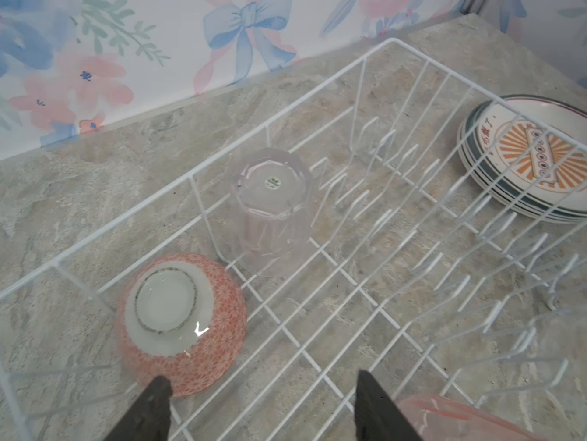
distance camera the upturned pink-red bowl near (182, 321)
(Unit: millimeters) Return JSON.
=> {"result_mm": 207}
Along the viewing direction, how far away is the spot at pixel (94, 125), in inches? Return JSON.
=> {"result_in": 15.8}
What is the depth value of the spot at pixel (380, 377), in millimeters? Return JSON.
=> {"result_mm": 287}
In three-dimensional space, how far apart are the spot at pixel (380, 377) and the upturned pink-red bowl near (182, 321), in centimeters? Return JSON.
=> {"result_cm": 19.2}
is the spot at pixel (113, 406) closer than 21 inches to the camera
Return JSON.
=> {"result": true}
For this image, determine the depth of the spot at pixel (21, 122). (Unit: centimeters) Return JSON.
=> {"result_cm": 34.4}
